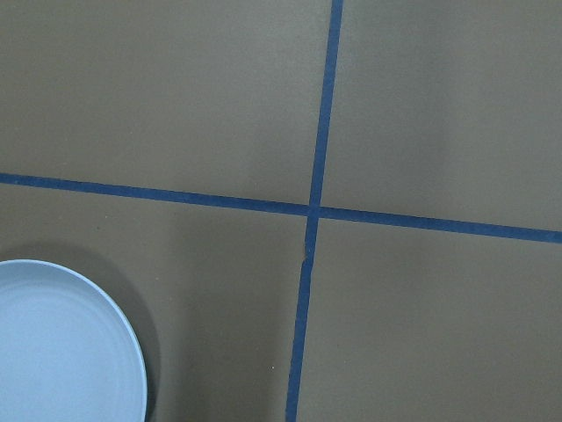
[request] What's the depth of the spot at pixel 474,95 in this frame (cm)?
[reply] 36.3 cm
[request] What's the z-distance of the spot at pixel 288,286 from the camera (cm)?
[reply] 36.5 cm
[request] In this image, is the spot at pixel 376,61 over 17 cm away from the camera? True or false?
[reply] True
